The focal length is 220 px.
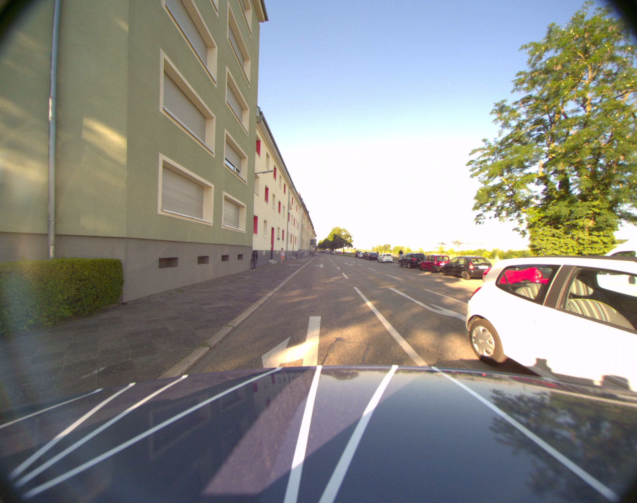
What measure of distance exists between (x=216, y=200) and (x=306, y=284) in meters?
5.49

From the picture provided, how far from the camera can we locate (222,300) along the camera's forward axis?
7.12 metres

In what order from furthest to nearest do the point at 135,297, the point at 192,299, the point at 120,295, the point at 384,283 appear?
the point at 384,283, the point at 192,299, the point at 135,297, the point at 120,295

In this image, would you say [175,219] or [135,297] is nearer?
[135,297]

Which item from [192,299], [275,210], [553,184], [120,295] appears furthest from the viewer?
[275,210]

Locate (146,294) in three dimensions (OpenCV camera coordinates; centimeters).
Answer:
(-475, 111, 613)

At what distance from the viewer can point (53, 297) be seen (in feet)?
12.5

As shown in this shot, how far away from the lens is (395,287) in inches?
400

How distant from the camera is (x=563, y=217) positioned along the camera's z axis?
1380 cm

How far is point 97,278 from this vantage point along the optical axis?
454 cm

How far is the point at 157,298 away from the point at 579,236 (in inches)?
853

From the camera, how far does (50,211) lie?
462cm

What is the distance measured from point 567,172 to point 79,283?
2071 centimetres

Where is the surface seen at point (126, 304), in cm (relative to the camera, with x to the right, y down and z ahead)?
(-476, 123, 551)

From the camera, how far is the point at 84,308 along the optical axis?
4311 millimetres

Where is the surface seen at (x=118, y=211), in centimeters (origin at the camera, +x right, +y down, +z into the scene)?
(-470, -98, 523)

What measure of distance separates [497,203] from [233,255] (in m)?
18.0

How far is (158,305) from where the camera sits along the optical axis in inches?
235

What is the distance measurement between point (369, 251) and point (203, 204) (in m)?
41.7

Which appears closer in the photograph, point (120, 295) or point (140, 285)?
point (120, 295)

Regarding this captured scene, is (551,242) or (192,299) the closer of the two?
(192,299)

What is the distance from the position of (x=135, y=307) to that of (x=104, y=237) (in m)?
1.85

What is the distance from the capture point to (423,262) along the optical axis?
20.4 m
